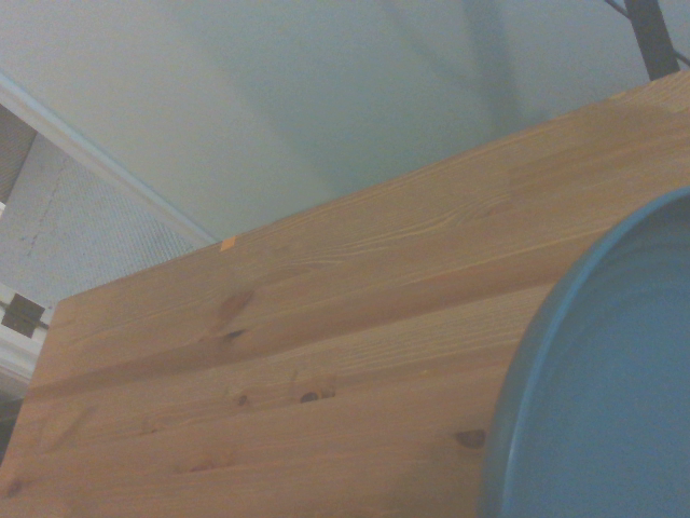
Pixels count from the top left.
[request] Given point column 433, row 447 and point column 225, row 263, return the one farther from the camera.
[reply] Point column 225, row 263 lies farther out.
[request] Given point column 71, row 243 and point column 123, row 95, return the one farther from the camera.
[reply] Point column 71, row 243 lies farther out.
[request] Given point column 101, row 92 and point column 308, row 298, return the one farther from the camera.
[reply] Point column 101, row 92 lies farther out.
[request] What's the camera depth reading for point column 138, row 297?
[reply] I'd estimate 80.5 cm.
